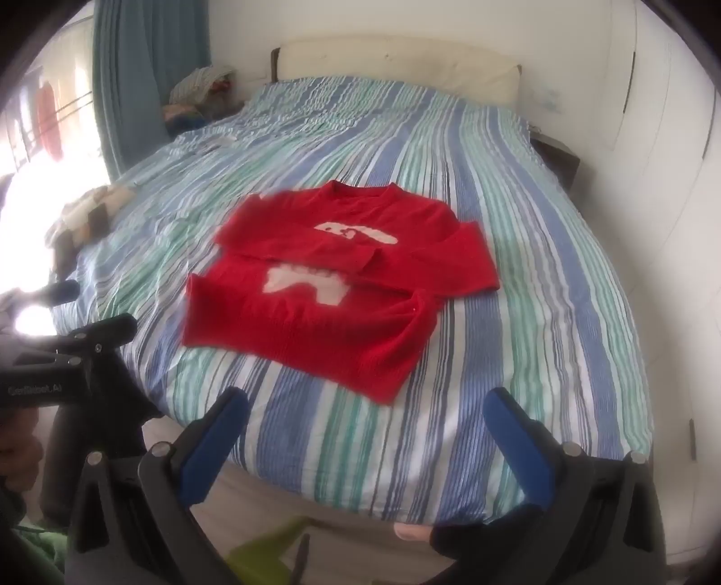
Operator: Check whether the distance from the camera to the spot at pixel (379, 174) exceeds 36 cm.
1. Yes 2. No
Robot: 1.
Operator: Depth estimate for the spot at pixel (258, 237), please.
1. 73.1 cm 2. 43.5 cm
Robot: 2.
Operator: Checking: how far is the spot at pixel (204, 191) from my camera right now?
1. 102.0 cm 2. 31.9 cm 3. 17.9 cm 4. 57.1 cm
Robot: 4.
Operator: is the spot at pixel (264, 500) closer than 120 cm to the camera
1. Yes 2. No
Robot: 1.
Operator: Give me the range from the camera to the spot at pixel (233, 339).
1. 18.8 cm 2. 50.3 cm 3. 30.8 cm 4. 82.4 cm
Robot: 3.
